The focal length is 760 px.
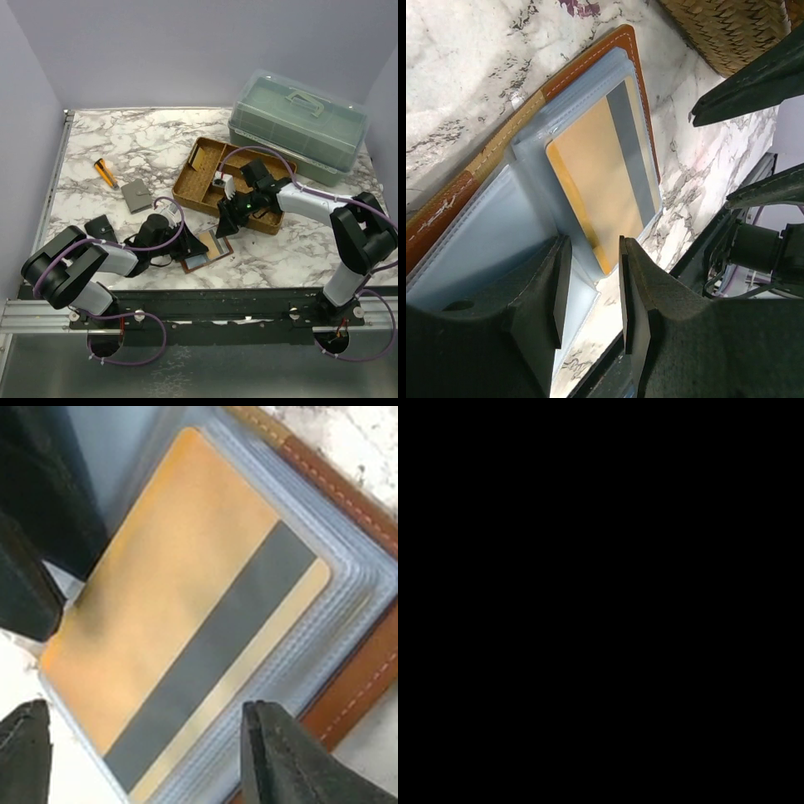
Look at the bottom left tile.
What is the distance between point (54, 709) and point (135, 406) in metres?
0.100

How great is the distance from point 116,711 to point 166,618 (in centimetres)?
3.1

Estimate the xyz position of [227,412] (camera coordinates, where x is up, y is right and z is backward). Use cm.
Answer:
(4.6, 0.7, -18.3)

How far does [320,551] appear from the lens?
0.534ft

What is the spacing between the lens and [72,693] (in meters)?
0.211

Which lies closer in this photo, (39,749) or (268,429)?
(39,749)

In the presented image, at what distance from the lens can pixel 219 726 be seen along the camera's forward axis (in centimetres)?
18.3

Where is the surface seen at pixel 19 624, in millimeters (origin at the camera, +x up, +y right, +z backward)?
(-5, -45, -188)

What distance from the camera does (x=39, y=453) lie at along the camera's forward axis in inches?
7.75

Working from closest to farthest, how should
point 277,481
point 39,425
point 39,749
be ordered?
1. point 39,749
2. point 277,481
3. point 39,425

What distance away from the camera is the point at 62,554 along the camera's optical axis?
212 mm

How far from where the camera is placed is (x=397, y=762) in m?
0.178

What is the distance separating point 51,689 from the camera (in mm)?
216

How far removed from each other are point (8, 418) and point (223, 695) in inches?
3.52

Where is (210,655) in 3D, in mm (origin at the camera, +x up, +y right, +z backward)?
(-12, 3, -182)

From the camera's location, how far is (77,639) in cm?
20.7

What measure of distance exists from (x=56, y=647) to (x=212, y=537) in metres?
0.062

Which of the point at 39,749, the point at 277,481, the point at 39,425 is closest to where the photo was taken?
the point at 39,749

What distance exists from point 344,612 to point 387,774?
0.144 feet

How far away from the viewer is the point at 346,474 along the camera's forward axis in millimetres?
176

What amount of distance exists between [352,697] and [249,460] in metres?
0.059
